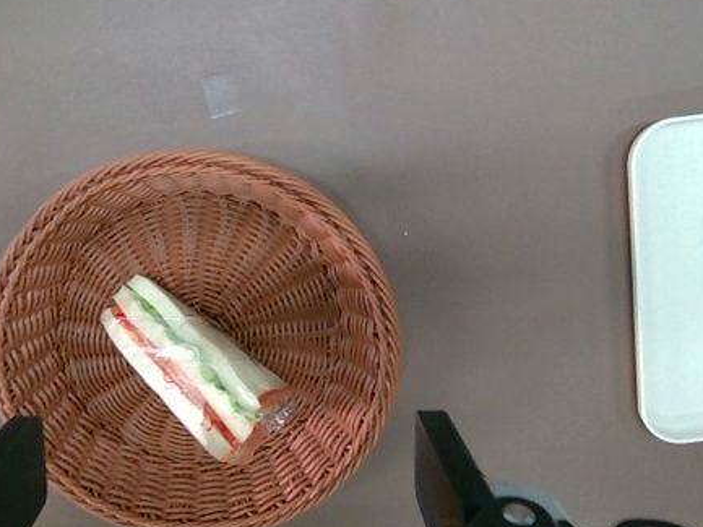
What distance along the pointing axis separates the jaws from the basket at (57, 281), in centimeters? 29.6 centimeters.
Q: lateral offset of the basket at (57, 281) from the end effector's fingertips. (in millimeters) 145 millimeters to the left.
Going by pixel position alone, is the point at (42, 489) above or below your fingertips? Below.
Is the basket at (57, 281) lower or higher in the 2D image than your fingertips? Higher.
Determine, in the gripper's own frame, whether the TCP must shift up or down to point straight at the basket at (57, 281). Down.
